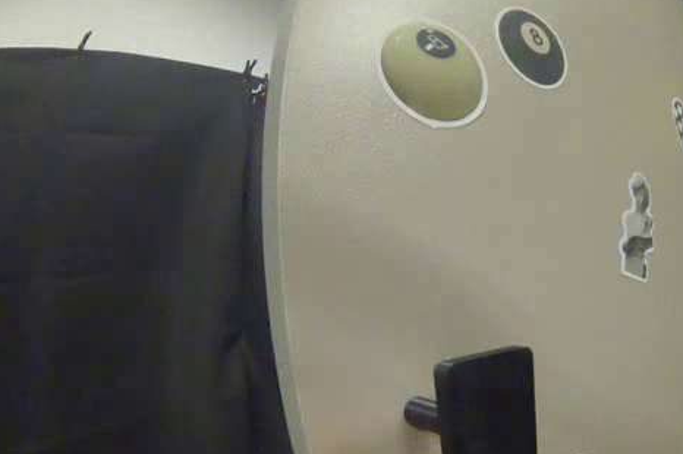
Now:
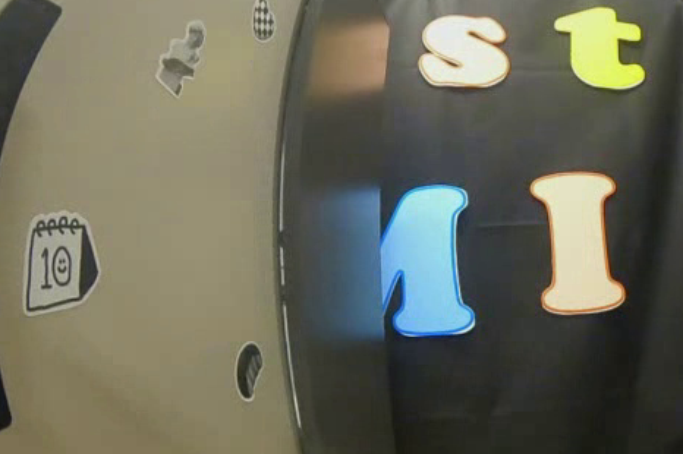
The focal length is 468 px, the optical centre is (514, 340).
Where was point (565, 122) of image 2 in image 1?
out of view
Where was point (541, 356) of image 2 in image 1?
out of view
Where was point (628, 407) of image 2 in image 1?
out of view
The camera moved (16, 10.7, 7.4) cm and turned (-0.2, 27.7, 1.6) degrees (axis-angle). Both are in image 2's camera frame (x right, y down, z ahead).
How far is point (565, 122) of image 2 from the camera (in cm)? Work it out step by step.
Match in image 1: out of view, so can't triangulate
Depth by eye ≈ 82.6 cm
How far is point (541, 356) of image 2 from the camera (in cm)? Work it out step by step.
Match in image 1: out of view, so can't triangulate
Depth by eye ≈ 87.0 cm
